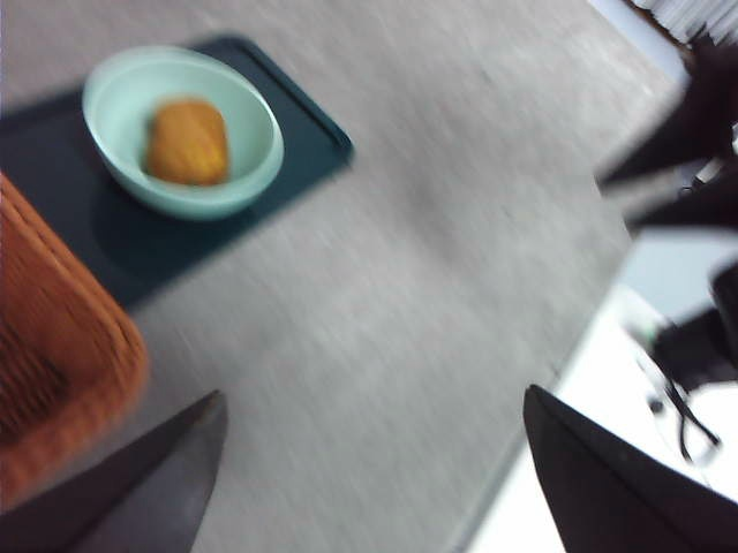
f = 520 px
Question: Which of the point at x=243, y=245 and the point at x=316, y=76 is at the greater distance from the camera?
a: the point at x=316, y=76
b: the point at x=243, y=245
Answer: a: the point at x=316, y=76

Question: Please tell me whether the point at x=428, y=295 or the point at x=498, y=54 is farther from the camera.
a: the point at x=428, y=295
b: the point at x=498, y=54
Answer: b: the point at x=498, y=54

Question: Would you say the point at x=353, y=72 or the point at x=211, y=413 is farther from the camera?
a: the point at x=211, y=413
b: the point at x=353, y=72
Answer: b: the point at x=353, y=72

